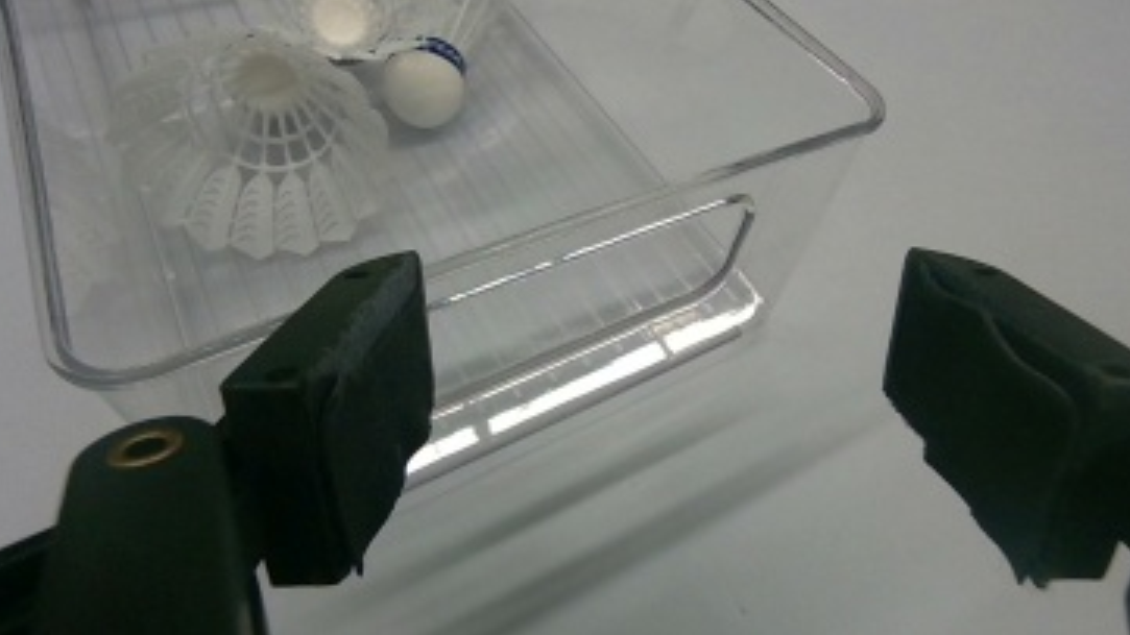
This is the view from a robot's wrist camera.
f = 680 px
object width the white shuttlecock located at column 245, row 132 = 8.2 cm
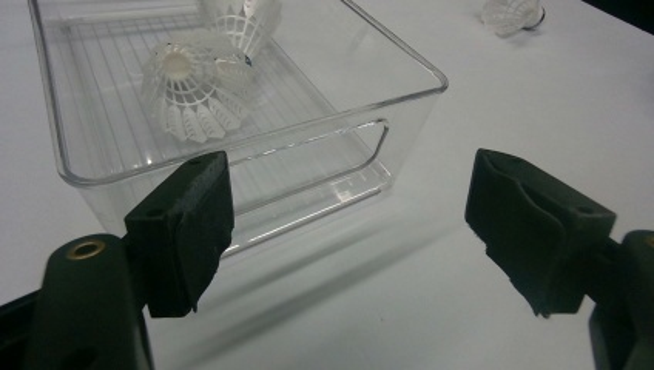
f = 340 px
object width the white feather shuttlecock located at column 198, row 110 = 5.6 cm
